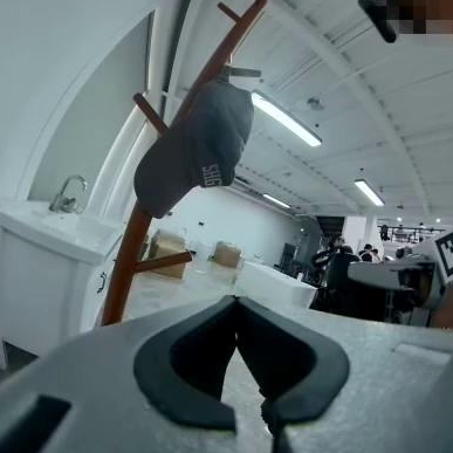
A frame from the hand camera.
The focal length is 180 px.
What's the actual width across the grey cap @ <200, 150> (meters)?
About 0.114 m

